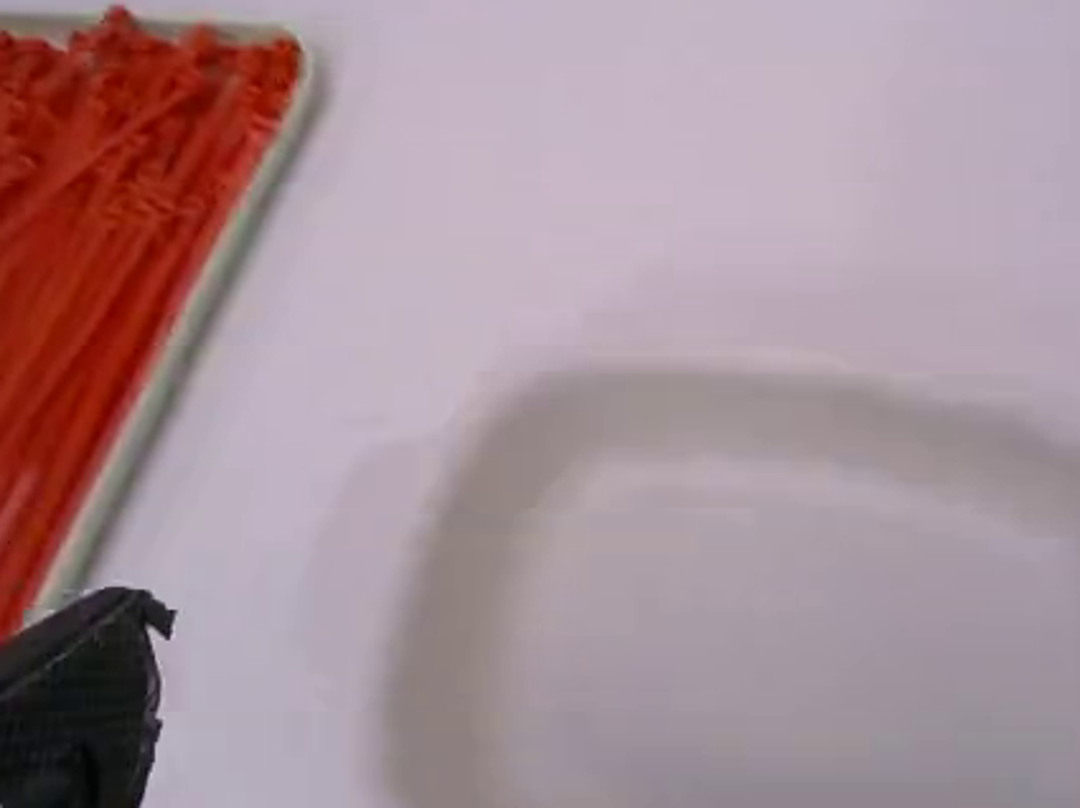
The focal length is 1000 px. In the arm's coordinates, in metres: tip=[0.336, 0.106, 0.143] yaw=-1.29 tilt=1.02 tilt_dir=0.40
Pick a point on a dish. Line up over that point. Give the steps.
Dish: pixel (786, 595)
Spot straight below the gripper: (788, 796)
Error right in the image: about 0.003 m
Error up in the image: about 0.048 m
Image right, in the arm's axes = (cos(yaw), sin(yaw)) = (cos(-1.29), sin(-1.29)) = (0.277, -0.961)
Image up, in the arm's axes = (-sin(yaw), cos(yaw)) = (0.961, 0.277)
Move = error right * image right + error up * image up = 0.003 * (0.277, -0.961) + 0.048 * (0.961, 0.277) = (0.047, 0.010) m
Goal = tip + move = (0.336, 0.106) + (0.047, 0.010) = (0.383, 0.116) m
Distance to move = sqrt(0.047^2 + 0.010^2) = 0.048 m
Lined up before moving (within 0.02 m)? 0.048 >= 0.02, so no
